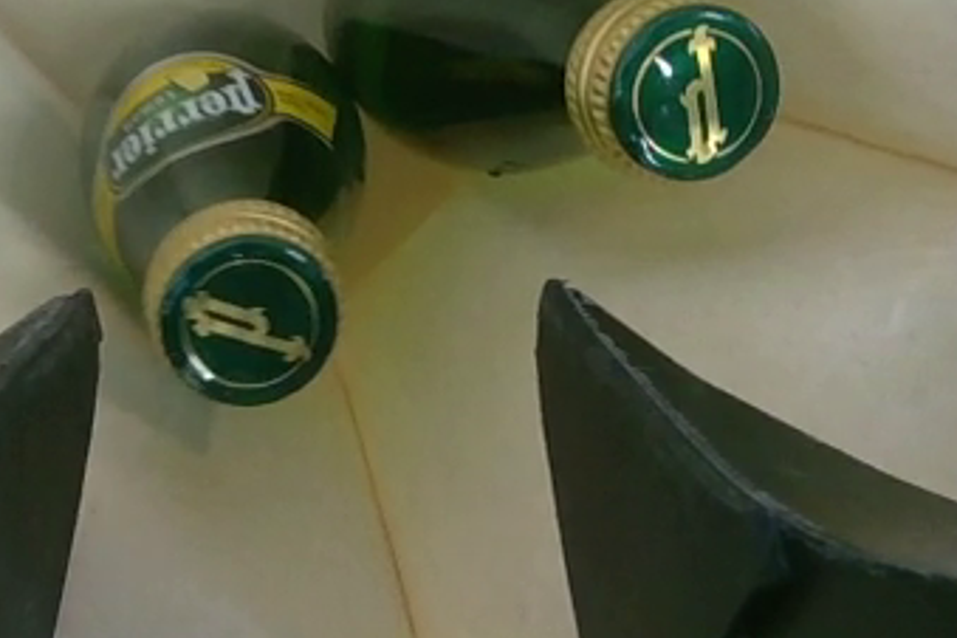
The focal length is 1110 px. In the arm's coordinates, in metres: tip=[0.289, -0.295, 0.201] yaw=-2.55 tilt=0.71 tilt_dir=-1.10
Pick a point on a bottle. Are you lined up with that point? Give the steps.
Bottle: pixel (495, 32)
Spot straight below the gripper: (313, 313)
Gap right in the picture ≈ 0.038 m
Gap up in the picture ≈ 0.036 m
Picture right, in the arm's axes = (cos(yaw), sin(yaw)) = (cos(-2.55), sin(-2.55)) = (-0.830, -0.558)
Picture up, in the arm's axes = (-sin(yaw), cos(yaw)) = (0.558, -0.830)
Move = gap right × picture right + gap up × picture up = 0.038 × (-0.830, -0.558) + 0.036 × (0.558, -0.830) = (-0.011, -0.051) m
Goal = tip + move = (0.289, -0.295) + (-0.011, -0.051) = (0.278, -0.346) m
Distance to move = √((-0.011)² + (-0.051)²) = 0.052 m
Lined up (within 0.02 m)? 0.052 ≥ 0.02, so no
